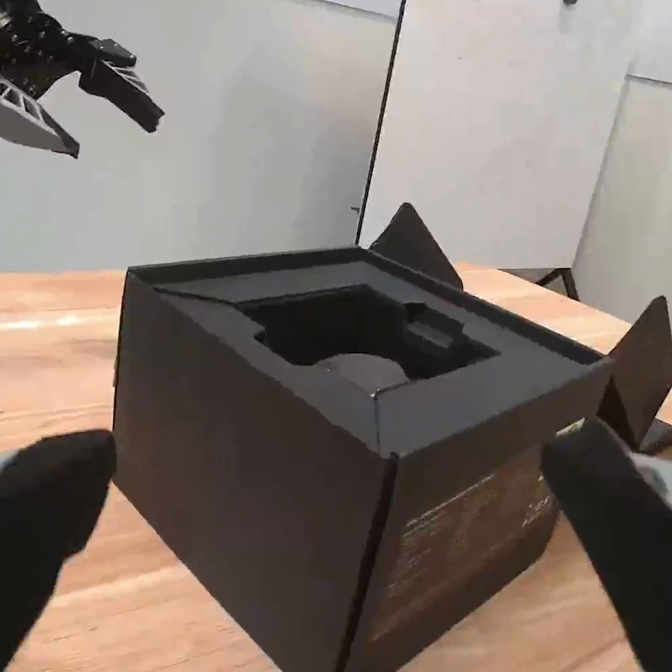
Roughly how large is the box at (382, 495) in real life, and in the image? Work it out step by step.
True span ≈ 28.9 cm
Edges: (116, 381), (533, 560)
Apparent span = √((533 - 116)² + (560 - 381)²) = 454 px
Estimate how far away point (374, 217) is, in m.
2.306
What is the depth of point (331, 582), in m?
0.287
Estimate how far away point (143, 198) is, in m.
2.112
